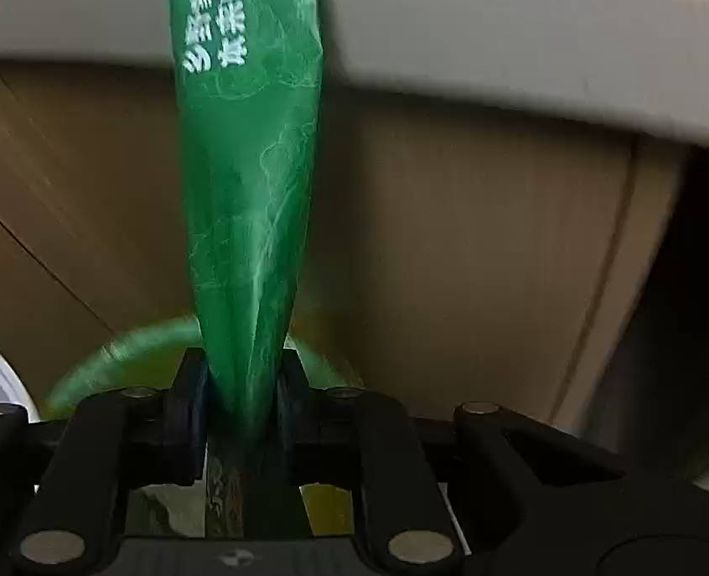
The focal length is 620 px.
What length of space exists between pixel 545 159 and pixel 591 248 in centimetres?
5.4

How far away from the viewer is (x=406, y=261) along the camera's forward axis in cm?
33.0

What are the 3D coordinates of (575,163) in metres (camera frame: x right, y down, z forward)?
(0.087, -0.045, 0.231)

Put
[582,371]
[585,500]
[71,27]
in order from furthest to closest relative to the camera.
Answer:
1. [582,371]
2. [71,27]
3. [585,500]

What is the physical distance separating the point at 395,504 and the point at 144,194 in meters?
0.356

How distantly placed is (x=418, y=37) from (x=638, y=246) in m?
0.139

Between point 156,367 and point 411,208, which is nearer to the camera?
point 411,208

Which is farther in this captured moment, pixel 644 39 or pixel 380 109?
pixel 380 109

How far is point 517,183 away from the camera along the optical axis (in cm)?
25.1

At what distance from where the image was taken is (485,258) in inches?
11.87

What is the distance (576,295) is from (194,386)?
240 millimetres

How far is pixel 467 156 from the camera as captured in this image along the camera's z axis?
0.250 m

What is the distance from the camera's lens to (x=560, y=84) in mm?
181

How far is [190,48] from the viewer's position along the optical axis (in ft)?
0.441

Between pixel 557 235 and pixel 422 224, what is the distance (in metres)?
0.066

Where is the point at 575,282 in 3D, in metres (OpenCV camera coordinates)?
(0.108, 0.000, 0.293)

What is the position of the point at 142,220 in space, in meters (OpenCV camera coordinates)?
(-0.145, -0.045, 0.415)

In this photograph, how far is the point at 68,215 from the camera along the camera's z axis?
44.6cm

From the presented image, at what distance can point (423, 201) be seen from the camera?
0.929ft

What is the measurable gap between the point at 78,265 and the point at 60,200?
0.207 feet

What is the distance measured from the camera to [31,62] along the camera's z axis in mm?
314

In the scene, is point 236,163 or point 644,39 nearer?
point 236,163

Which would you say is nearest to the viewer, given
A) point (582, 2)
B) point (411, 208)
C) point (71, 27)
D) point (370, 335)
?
point (582, 2)
